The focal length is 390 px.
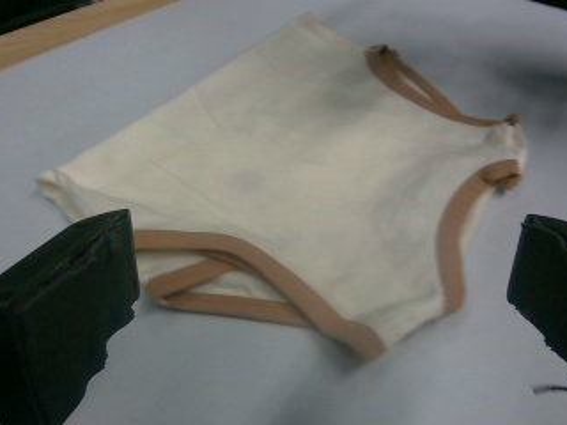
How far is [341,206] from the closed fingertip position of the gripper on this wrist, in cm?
11.8

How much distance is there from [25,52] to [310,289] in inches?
14.32

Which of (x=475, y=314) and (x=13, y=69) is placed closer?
(x=475, y=314)

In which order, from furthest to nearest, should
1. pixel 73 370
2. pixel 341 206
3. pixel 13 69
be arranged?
1. pixel 13 69
2. pixel 341 206
3. pixel 73 370

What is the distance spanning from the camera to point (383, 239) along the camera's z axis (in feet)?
0.701

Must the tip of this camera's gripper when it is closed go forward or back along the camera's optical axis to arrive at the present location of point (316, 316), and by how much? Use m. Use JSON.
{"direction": "forward", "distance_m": 0.067}

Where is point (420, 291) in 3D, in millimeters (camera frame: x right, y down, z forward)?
(70, 40, 195)

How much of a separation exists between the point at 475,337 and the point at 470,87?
22.7 centimetres

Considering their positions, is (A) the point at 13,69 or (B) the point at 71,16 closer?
(A) the point at 13,69

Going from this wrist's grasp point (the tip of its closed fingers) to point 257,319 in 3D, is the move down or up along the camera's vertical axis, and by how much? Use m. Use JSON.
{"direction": "down", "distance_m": 0.043}

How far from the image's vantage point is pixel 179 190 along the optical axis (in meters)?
0.231

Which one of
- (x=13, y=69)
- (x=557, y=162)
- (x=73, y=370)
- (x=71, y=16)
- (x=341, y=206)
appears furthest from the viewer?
(x=71, y=16)

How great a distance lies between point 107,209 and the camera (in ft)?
0.719

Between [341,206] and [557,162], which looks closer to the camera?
[341,206]

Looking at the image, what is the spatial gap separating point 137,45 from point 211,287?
0.831 ft

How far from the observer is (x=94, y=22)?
0.408 meters

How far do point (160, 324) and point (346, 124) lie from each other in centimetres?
18.5

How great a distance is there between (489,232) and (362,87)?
0.510 feet

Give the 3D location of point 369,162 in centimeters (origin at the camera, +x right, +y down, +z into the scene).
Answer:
(5.7, -3.3, 25.4)

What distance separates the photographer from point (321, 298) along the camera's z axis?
188mm

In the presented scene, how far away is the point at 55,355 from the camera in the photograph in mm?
61

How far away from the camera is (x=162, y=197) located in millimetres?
227

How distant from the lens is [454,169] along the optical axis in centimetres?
25.4

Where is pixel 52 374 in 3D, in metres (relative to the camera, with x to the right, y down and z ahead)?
(-0.036, 0.026, 0.061)

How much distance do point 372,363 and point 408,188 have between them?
0.377 feet

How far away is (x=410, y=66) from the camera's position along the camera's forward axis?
0.339 meters

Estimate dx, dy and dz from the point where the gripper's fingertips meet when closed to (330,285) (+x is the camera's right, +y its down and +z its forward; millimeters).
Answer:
(13, 29, 80)
